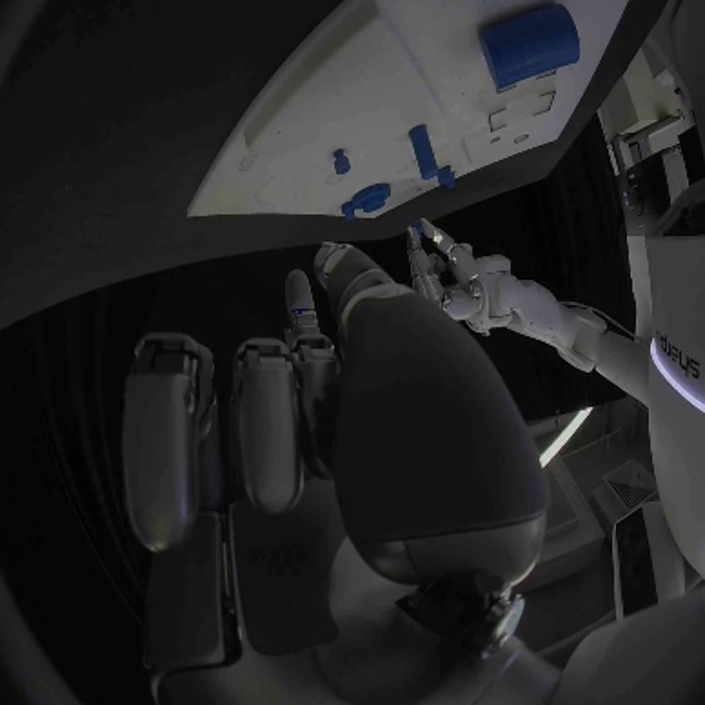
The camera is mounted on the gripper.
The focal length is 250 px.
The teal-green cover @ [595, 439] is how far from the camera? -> I can't spot any teal-green cover.
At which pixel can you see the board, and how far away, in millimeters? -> [378, 93], 120 millimeters
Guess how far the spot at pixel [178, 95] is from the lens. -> 84 millimeters.
